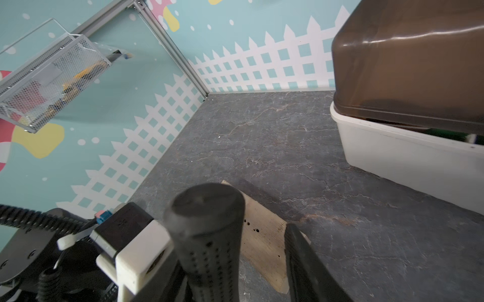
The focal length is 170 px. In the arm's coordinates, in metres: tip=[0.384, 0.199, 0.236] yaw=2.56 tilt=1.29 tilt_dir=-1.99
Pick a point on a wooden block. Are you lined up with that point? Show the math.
Wooden block: pixel (264, 227)
Going straight down, the gripper lands at: (320, 295)
Offset right in the picture ≈ -0.056 m
Offset up in the picture ≈ 0.082 m
Picture right, in the arm's axes = (cos(yaw), sin(yaw)) = (cos(2.56), sin(2.56)) = (-0.836, 0.549)
Picture up, in the arm's axes = (-sin(yaw), cos(yaw)) = (-0.549, -0.836)
Move = offset right × picture right + offset up × picture up = -0.056 × (-0.836, 0.549) + 0.082 × (-0.549, -0.836) = (0.002, -0.099) m
New position = tip + move = (0.384, 0.199) + (0.002, -0.099) = (0.386, 0.100) m
Distance to move = √(0.002² + (-0.099)²) = 0.099 m
Lined up (within 0.02 m)? 0.099 ≥ 0.02, so no
